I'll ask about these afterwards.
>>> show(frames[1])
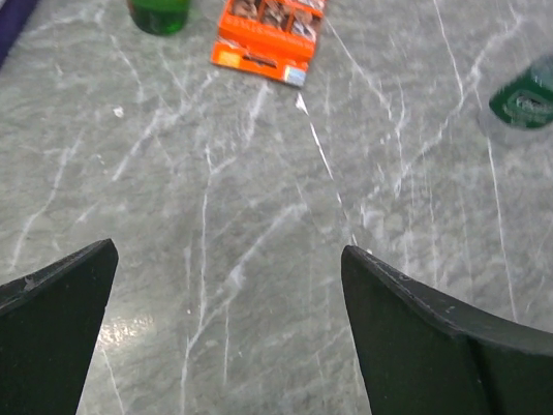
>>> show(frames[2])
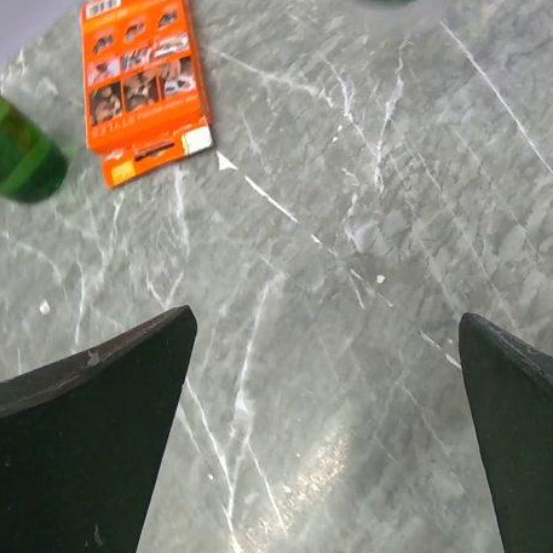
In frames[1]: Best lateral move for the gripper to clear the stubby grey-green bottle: left.
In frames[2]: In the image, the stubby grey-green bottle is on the left.
